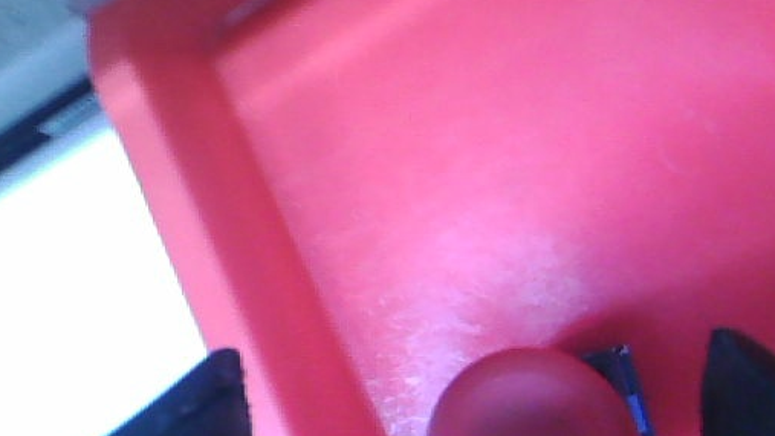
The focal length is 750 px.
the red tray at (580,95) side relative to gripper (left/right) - Right.
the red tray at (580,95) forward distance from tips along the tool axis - 11 cm.
